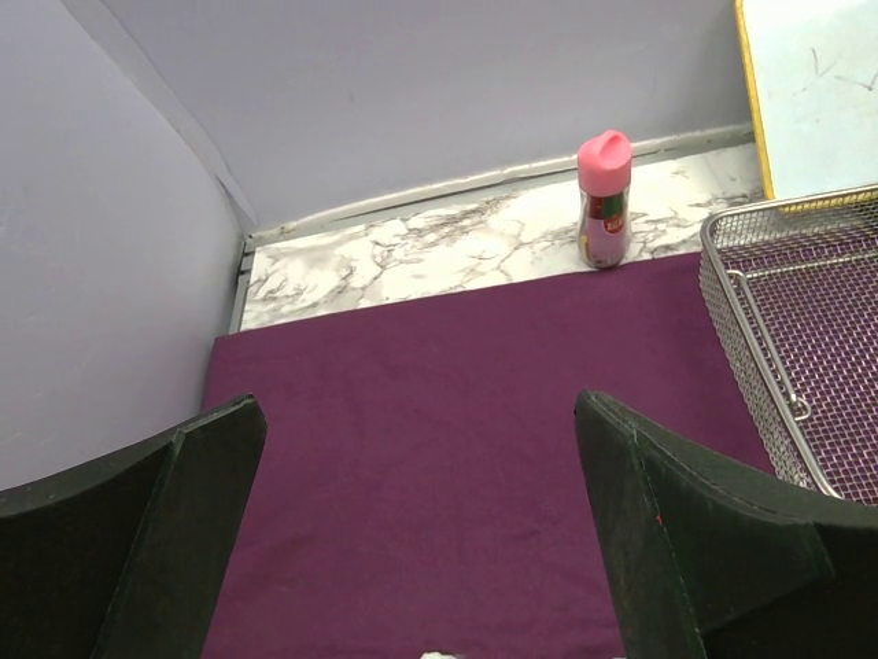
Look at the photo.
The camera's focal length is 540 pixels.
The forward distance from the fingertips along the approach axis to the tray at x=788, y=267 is 10 in.
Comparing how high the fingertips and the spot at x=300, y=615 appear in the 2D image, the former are higher.
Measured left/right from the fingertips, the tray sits 12 in right.
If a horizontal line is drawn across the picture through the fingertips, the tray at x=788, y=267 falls above it.
